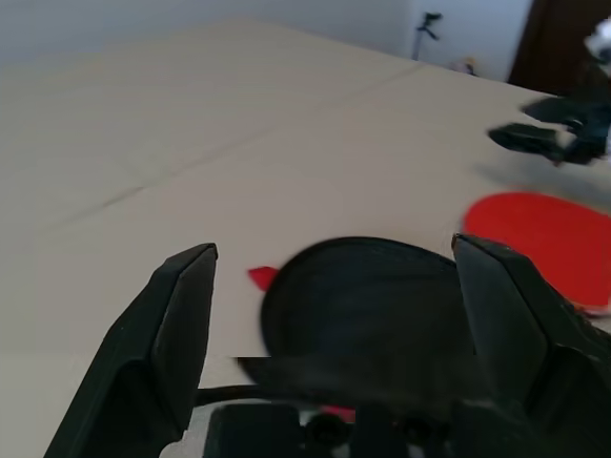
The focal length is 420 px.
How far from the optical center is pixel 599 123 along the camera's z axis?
1.424 feet

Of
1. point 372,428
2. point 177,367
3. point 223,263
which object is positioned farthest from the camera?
point 223,263

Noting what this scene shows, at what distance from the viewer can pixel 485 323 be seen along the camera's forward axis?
101mm

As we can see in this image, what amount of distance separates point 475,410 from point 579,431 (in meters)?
0.03

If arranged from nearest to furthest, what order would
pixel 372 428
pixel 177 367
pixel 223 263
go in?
pixel 372 428, pixel 177 367, pixel 223 263

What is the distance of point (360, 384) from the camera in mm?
291

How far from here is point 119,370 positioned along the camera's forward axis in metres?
0.07

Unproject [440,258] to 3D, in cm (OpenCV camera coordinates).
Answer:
(12.6, 2.8, 38.8)

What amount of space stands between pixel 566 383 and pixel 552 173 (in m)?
0.55

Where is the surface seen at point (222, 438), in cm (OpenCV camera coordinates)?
(-1.3, 3.2, 6.2)

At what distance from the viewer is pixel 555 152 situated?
473 mm

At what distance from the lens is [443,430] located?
0.06 metres

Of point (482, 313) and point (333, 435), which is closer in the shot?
point (333, 435)

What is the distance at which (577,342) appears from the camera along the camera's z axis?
0.07 meters

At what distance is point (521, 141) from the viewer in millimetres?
498

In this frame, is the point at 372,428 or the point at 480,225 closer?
the point at 372,428

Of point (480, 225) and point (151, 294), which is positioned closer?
point (151, 294)

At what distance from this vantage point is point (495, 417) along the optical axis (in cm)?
6.2

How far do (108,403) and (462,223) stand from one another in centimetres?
43.1

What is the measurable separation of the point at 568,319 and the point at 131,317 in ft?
0.28

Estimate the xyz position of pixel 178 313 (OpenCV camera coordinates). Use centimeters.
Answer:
(-2.9, 1.9, 9.2)

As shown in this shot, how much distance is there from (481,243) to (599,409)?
5.0cm
